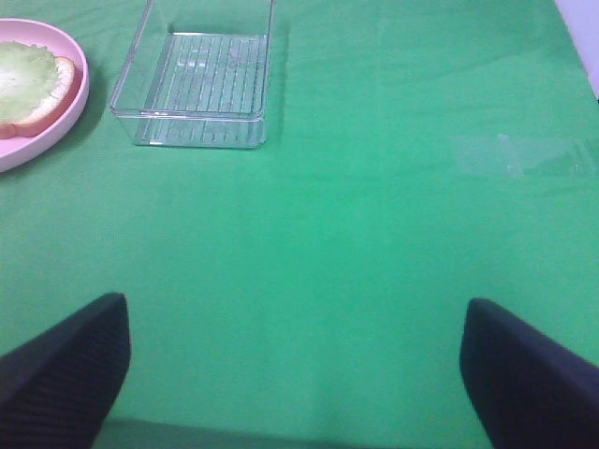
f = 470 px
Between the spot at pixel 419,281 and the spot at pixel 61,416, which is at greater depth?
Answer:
spot at pixel 419,281
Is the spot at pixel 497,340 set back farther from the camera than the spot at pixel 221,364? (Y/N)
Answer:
N.
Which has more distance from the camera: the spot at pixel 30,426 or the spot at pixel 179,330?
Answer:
spot at pixel 179,330
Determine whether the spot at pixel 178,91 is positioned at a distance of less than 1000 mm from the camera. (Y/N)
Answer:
Y.
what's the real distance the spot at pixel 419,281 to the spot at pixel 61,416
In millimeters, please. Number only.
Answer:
301
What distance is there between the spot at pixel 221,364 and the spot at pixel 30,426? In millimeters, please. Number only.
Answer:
255
